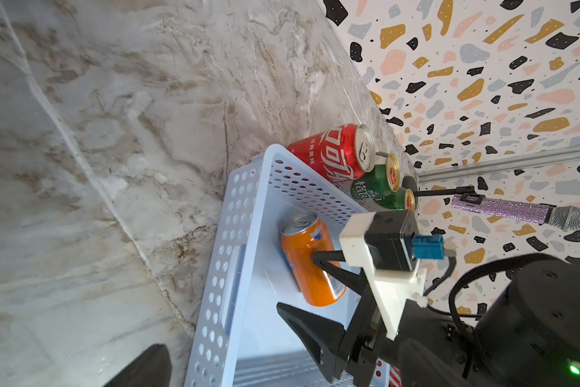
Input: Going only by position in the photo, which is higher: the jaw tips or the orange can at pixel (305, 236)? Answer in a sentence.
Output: In the photo, the orange can at pixel (305, 236) appears higher than the jaw tips.
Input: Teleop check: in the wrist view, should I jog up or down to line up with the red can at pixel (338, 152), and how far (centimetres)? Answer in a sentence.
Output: It's 2.8cm up.
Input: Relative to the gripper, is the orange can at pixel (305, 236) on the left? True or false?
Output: False.
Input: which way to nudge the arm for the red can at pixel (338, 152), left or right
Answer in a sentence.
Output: The answer is right.
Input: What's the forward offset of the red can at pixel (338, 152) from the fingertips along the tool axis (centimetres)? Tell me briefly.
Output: Still 21.6cm.
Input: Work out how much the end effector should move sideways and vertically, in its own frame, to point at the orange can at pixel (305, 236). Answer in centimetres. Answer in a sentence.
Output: It's 2.6cm right and 5.9cm down.
